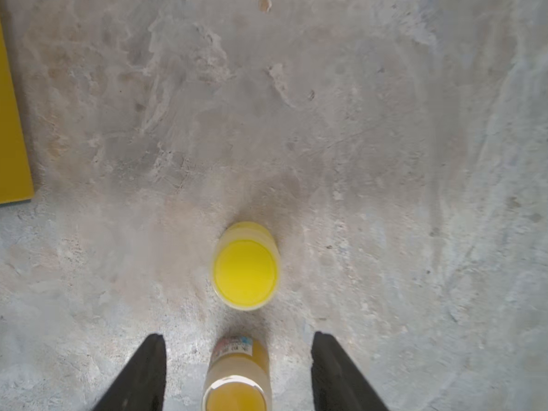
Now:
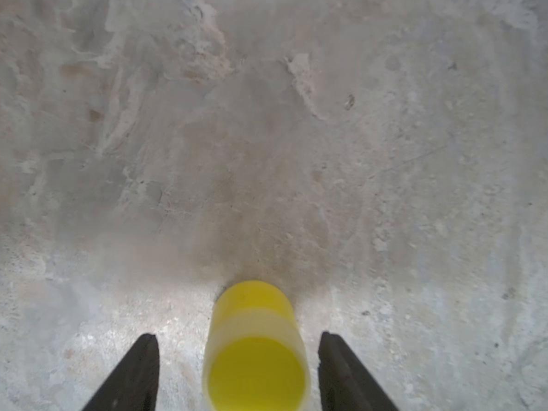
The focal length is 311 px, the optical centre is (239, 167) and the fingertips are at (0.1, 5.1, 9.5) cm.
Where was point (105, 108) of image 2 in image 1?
[147, 102]
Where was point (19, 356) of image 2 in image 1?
[78, 280]
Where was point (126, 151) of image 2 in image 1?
[160, 131]
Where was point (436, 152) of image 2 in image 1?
[373, 128]
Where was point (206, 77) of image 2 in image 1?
[214, 81]
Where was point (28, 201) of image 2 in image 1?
[92, 167]
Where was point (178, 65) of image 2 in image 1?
[196, 73]
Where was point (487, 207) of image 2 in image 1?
[413, 167]
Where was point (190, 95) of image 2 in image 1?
[203, 93]
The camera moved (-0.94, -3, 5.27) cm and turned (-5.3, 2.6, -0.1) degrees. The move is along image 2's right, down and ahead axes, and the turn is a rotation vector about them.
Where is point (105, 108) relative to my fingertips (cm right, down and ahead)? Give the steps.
Same point in image 1: (147, 102)
Lens distortion: small, but non-square pixels can throw off triangulation
Depth ~ 12.1 cm
Right of the camera = (x - centre x) * depth / focal length = (105 - 239) * 12.1 / 311 = -5.2 cm
Down from the camera = (y - centre y) * depth / focal length = (108 - 167) * 12.1 / 311 = -2.3 cm
From the fingertips = (right, down, depth) - fingertips = (-5.2, -2.3, 12.1) - (0.1, 5.1, 9.5) = (-5.3, -7.4, 2.6) cm
Between the fingers? no
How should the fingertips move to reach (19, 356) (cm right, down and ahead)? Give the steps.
Same point in image 1: (78, 280)
Lens distortion: small
Without the rotation = (78, 280) rotated by (5.3, -2.6, 0.1) degrees = (64, 250)
Disparity in y = 250 - 356 = -106 px
Pixels from centre = 250 - 167 = 83 px
Depth = (focal length * move down - pixels from centre * move ahead) / disparity = (311 * (-3) - 83 * 5.27) / (-106) = (-933 - 437.41) / (-106) = -1370.41 / (-106) = 12.9 cm
Right of the camera ~ -9.2 cm
Down from the camera ~ 7.3 cm
From the fingertips = (right, down, depth) - fingertips = (-9.2, 7.3, 12.9) - (0.1, 5.1, 9.5) = (-9.3, 2.2, 3.4) cm
Between the fingers? no
